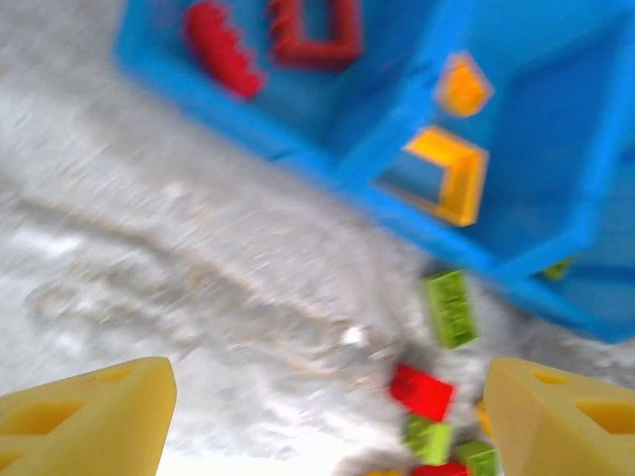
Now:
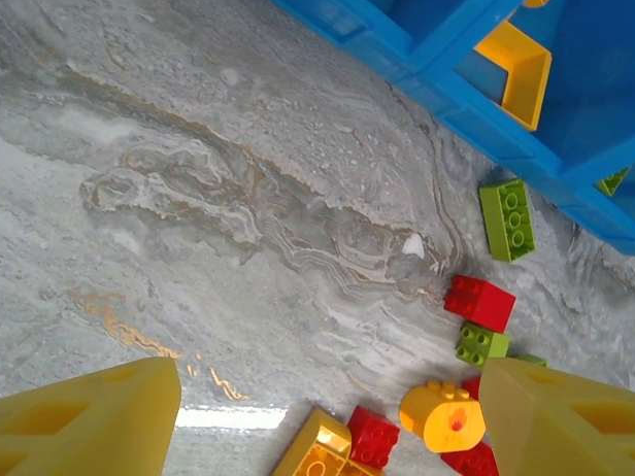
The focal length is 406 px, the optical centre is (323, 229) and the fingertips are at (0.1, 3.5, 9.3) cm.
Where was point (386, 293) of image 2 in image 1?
[324, 383]
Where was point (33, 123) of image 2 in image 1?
out of view
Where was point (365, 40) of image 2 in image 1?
[287, 163]
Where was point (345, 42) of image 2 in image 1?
[274, 161]
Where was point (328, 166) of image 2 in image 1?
[265, 265]
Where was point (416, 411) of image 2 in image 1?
out of view
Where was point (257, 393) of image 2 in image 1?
out of view
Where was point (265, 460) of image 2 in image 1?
out of view
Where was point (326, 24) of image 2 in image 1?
[257, 146]
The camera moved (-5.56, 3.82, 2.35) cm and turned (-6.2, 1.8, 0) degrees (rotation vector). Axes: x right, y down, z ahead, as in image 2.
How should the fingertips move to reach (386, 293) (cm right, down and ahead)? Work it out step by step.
Same point in image 1: (324, 383)
Lens distortion: small
Without the rotation = (324, 383) rotated by (6.2, -1.8, 0) degrees = (311, 335)
Disparity in x = 311 - 386 = -75 px
Pixels from centre = 311 - 323 = -12 px
Depth = (focal length × move right - pixels from centre × move ahead) / disparity = (406 × (-5.56) - (-12) × 2.35) / (-75) = (-2257.36 - (-28.2)) / (-75) = -2229.16 / (-75) = 29.7 cm
Right of the camera = (x - centre x) × depth / focal length = (386 - 323) × 29.7 / 406 = 4.6 cm
Down from the camera = (y - centre y) × depth / focal length = (293 - 229) × 29.7 / 406 = 4.7 cm
Offset = (right, down, depth) - fingertips = (4.6, 4.7, 29.7) - (0.1, 3.5, 9.3) = (4.5, 1.2, 20.4) cm
Would the fingertips close on that exact spot? no
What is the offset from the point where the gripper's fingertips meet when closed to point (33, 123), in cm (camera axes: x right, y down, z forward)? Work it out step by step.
Same point in image 1: out of view, so can't triangulate
Depth by eye ≈ 20.7 cm
Right of the camera ≈ -15.0 cm
Down from the camera ≈ -5.5 cm
Offset = (right, down, depth) - fingertips = (-15.0, -5.5, 20.7) - (0.1, 3.5, 9.3) = (-15.1, -9.0, 11.4) cm
Would the fingertips close on that exact spot? no
